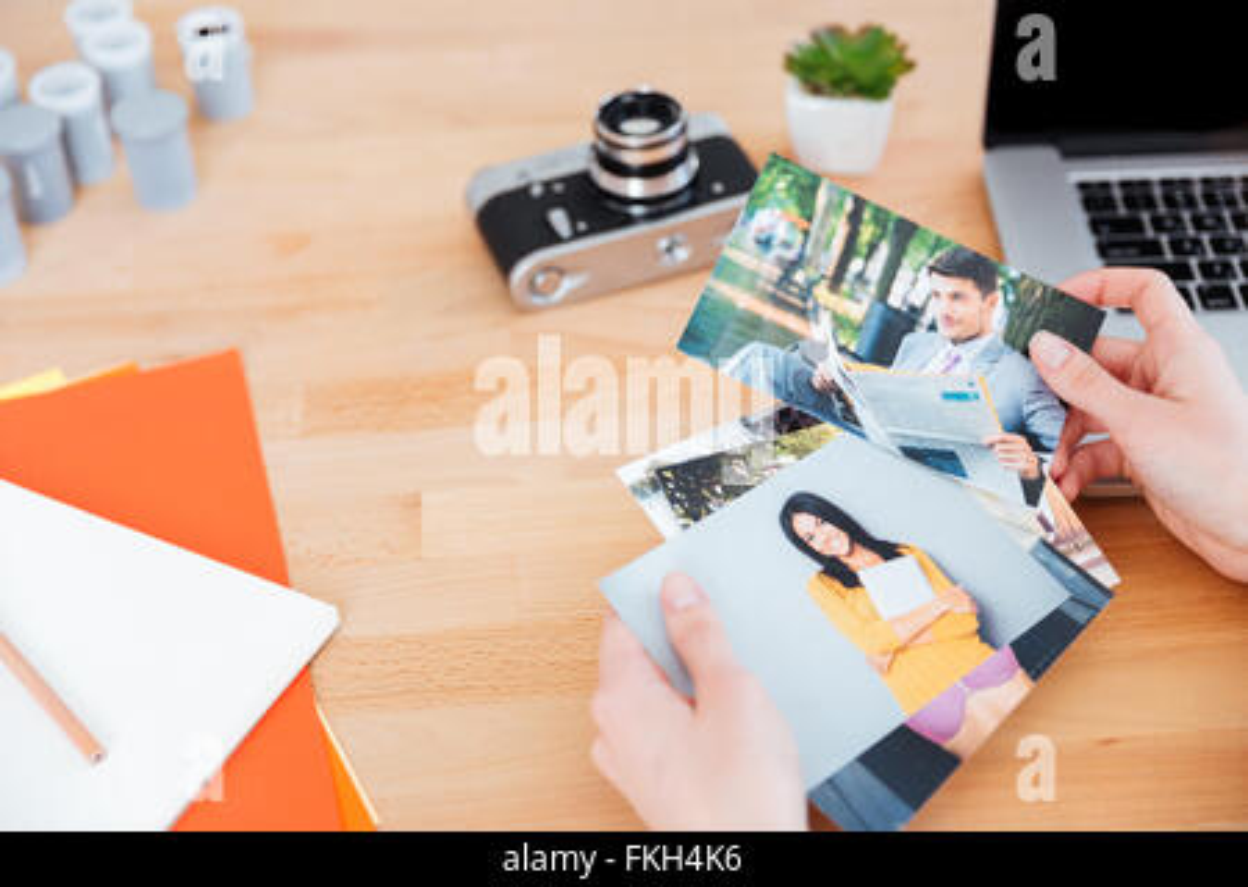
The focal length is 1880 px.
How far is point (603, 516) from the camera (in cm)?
77.6
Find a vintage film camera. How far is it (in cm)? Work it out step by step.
Location: (614, 203)
Edges: (492, 250), (744, 153)
Apparent span = sqrt((744 - 492)**2 + (250 - 153)**2) = 270 px
Physical span ~ 12.2 cm
Distance from the camera = focal length * physical span / apparent span = 1880 * 12.2 / 270 = 84.9 cm
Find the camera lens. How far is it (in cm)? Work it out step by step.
Location: (642, 151)
Edges: (633, 90), (650, 209)
Apparent span = sqrt((650 - 633)**2 + (209 - 90)**2) = 120 px
Physical span ~ 5.4 cm
Distance from the camera = focal length * physical span / apparent span = 1880 * 5.4 / 120 = 84.6 cm
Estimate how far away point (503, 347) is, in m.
0.839
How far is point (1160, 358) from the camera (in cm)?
75.7
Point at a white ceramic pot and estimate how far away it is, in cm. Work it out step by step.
Location: (836, 131)
Edges: (789, 115), (883, 145)
Apparent span = sqrt((883 - 789)**2 + (145 - 115)**2) = 99 px
Physical span ~ 4.7 cm
Distance from the camera = focal length * physical span / apparent span = 1880 * 4.7 / 99 = 89.3 cm
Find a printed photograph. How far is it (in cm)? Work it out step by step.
Location: (869, 619)
Edges: (664, 547), (1041, 674)
Apparent span = sqrt((1041 - 664)**2 + (674 - 547)**2) = 398 px
Physical span ~ 15.2 cm
Distance from the camera = focal length * physical span / apparent span = 1880 * 15.2 / 398 = 71.8 cm
